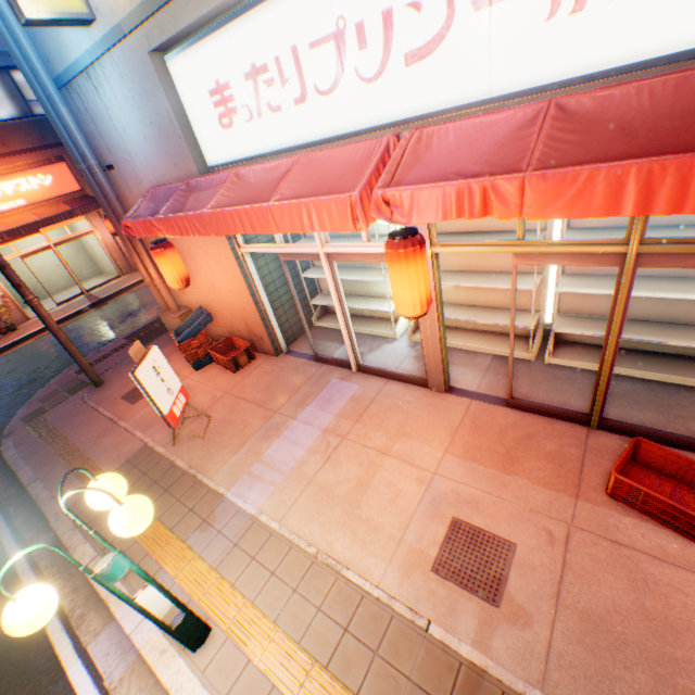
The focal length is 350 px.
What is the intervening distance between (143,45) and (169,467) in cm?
628

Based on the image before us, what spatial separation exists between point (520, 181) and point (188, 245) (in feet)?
21.8

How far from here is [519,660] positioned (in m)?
2.93

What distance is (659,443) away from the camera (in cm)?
416

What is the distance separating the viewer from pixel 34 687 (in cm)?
378

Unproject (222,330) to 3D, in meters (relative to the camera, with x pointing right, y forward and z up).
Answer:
(-3.10, 8.59, 0.42)

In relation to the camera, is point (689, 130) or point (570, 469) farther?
point (570, 469)

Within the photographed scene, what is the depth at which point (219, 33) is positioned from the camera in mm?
4375

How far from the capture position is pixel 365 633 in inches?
131

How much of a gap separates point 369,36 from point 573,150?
2455mm

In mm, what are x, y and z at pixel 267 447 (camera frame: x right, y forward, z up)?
(-1287, 5602, -1619)

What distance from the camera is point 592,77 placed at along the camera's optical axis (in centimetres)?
281

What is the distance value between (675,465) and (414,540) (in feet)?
9.53

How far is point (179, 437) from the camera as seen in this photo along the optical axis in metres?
6.32

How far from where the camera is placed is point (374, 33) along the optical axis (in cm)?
346

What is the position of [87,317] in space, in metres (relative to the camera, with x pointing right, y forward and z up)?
(-10.55, 14.09, 1.21)

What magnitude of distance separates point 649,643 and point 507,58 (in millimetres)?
5051

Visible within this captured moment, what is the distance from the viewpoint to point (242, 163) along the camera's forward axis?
213 inches

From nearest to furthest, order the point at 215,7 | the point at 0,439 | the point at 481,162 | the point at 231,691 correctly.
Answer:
1. the point at 481,162
2. the point at 231,691
3. the point at 215,7
4. the point at 0,439

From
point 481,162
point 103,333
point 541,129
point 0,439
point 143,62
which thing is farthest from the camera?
point 103,333

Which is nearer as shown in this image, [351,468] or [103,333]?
[351,468]

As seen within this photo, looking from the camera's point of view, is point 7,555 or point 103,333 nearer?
point 7,555

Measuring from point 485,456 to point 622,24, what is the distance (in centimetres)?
432
